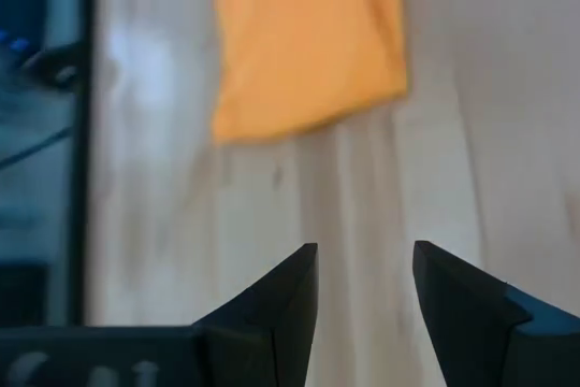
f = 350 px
* **fingertip-to-orange towel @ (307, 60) displacement:** left: 3.0 cm, up: 6.3 cm and forward: 19.8 cm
